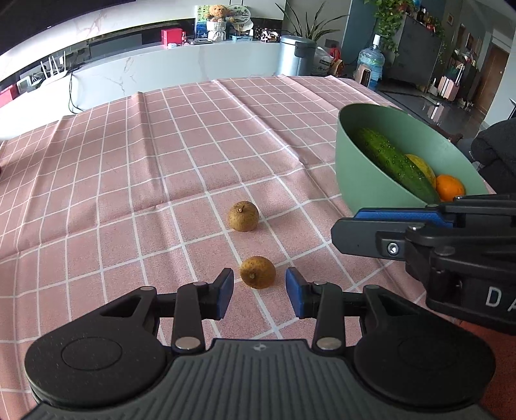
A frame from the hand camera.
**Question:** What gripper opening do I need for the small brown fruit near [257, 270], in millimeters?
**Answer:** Looks like 26 millimeters.

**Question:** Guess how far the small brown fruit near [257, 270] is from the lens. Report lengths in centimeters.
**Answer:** Roughly 16.6 centimeters.

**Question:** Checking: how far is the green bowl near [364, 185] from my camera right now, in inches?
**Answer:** Around 7.1 inches.

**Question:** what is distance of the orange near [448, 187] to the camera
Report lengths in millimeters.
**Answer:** About 208 millimeters.

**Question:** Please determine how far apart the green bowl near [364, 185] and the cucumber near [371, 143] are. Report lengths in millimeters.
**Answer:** Approximately 77 millimeters.

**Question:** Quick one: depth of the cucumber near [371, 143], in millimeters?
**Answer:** 226 millimeters from the camera.

